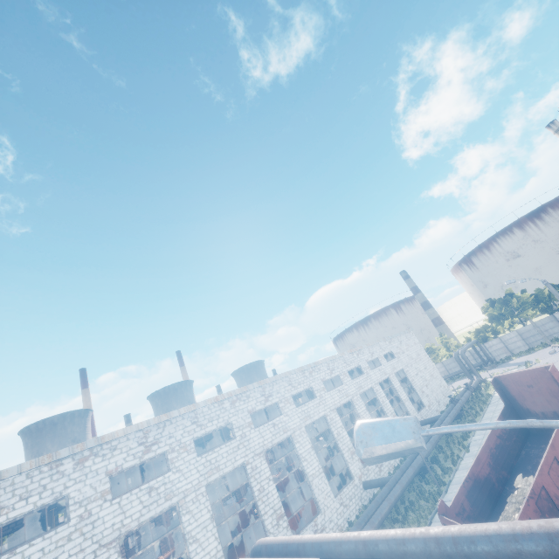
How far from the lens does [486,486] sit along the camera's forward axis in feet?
37.8

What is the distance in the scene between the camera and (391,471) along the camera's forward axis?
25484mm

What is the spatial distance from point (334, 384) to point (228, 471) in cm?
3157

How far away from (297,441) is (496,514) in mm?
12974

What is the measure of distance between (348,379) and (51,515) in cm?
2405

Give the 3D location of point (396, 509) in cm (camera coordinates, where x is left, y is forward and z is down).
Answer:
(-770, 1831, 1508)

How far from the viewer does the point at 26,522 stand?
2291 centimetres

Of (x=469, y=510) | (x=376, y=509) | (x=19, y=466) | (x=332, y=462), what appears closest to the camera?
(x=469, y=510)

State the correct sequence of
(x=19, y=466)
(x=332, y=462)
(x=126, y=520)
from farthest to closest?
(x=332, y=462) > (x=126, y=520) > (x=19, y=466)

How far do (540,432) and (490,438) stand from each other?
2.08 meters

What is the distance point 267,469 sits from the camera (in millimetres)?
18719

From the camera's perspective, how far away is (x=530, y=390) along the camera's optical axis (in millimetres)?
12156

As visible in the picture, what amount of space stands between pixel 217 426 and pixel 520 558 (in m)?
16.7

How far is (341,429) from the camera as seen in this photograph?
24688 mm

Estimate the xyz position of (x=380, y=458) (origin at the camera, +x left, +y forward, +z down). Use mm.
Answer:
(-1288, 3568, 2292)

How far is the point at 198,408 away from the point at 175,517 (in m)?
40.7

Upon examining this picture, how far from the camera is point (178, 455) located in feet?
52.7

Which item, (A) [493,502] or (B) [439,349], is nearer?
(A) [493,502]

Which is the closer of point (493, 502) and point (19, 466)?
point (493, 502)

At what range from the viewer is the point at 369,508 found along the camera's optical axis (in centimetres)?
1789

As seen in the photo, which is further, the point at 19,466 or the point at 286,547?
the point at 19,466

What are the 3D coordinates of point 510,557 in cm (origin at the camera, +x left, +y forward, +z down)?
(-387, 468, 466)

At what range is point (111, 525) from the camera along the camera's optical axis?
12875 mm
